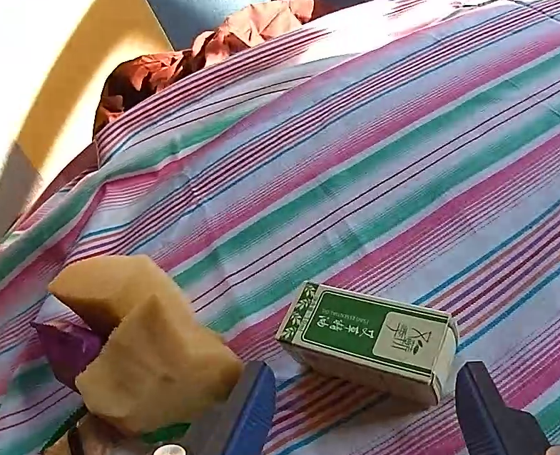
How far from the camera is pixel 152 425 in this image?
186 millimetres

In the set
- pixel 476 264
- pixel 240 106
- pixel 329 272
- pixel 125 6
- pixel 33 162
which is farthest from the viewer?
pixel 33 162

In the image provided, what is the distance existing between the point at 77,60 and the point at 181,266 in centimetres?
66.1

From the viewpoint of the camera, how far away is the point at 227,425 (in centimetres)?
8.7

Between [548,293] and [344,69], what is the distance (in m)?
0.246

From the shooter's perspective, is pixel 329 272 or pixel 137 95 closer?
pixel 329 272

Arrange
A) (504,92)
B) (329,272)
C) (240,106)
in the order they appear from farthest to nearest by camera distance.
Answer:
(240,106) → (504,92) → (329,272)

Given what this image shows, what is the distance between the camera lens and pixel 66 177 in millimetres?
414

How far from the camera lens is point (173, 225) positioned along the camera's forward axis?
305mm

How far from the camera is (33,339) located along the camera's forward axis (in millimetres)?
278

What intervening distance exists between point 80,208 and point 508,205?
0.301 metres

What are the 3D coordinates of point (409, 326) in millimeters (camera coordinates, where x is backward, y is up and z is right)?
(-162, -39, 50)

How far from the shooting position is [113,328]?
0.203 meters

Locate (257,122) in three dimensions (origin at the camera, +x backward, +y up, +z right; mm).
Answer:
(-338, 82, -20)

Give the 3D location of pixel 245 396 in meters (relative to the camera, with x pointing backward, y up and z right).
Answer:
(-0.098, -0.039, -0.009)

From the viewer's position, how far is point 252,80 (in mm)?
372

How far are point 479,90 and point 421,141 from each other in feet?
0.206

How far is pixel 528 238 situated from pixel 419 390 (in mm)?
98

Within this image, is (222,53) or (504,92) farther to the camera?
(222,53)

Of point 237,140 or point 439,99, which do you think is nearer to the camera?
point 439,99

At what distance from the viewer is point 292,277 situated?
23.8 cm

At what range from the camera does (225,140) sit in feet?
1.112

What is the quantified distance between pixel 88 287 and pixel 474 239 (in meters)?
0.202
